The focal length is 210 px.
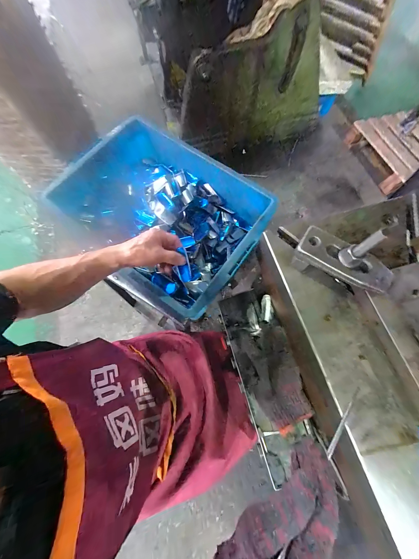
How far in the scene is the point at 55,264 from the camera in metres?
0.364

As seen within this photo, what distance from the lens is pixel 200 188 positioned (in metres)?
0.611

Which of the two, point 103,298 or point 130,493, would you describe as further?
point 103,298

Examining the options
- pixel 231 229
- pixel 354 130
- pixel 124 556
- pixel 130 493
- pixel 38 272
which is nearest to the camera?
pixel 130 493

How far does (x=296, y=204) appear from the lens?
1.514 m

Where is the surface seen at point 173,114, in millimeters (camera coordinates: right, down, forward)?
(-336, -1524, 1948)

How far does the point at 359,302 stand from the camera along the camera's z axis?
14.68 inches

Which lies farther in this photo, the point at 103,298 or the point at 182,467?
the point at 103,298

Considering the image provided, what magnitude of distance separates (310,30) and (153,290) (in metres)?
1.516

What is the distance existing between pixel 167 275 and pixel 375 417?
44.7 centimetres

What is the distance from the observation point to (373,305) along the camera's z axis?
362mm

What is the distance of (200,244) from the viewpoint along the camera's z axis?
1.890 feet

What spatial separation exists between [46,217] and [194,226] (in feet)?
4.532

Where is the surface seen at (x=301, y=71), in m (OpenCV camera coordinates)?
(0.537, -1.222, 1.239)

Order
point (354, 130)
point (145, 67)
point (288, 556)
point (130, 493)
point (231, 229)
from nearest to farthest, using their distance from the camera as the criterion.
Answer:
point (288, 556)
point (130, 493)
point (231, 229)
point (354, 130)
point (145, 67)

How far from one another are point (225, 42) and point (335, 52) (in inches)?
41.79

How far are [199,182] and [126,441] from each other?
2.021ft

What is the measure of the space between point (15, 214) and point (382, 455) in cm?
201.1

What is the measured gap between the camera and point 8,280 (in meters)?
0.339

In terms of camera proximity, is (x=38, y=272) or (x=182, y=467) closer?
(x=38, y=272)

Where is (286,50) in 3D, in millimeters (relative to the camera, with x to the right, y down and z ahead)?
(408, -1220, 1125)

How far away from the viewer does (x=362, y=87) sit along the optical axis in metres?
1.777

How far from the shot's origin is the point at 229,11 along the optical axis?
3.287 ft
